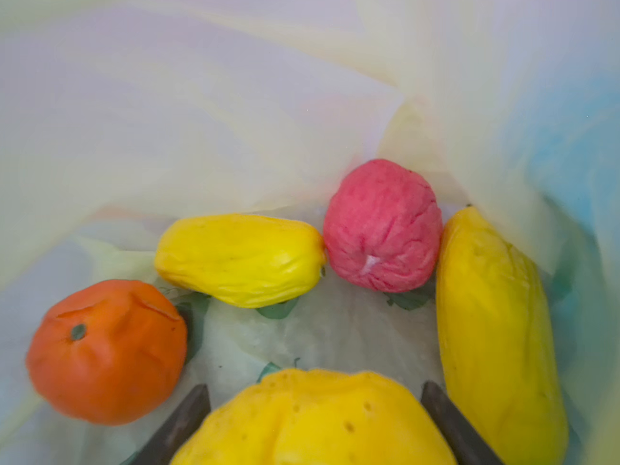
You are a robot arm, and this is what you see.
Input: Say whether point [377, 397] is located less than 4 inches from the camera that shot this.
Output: Yes
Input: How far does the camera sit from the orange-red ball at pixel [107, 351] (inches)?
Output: 6.4 inches
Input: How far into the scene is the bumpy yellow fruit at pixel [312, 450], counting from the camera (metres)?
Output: 0.062 metres
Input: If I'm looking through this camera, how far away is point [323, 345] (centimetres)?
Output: 19.5 centimetres
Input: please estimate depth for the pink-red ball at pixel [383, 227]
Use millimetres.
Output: 158 millimetres
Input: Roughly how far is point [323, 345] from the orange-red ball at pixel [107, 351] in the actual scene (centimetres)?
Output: 11.4 centimetres
